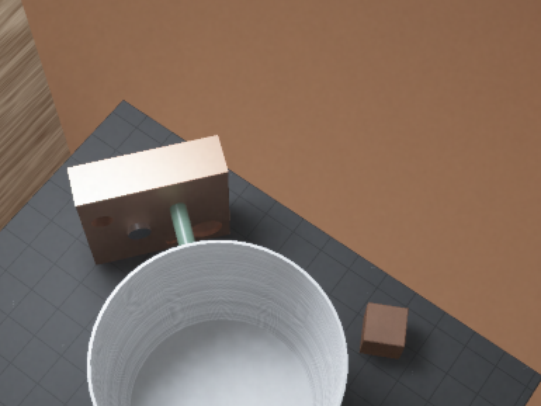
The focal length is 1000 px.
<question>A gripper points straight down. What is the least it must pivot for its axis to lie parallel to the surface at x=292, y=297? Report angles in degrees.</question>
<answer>5</answer>
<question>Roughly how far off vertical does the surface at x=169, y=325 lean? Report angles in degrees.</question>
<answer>13</answer>
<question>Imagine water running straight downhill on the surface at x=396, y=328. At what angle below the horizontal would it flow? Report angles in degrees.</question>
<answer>0</answer>
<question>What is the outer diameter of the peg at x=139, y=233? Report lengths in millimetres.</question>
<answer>26</answer>
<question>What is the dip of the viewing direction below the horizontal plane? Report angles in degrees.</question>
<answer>63</answer>
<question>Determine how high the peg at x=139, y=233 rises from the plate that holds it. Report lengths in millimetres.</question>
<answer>7</answer>
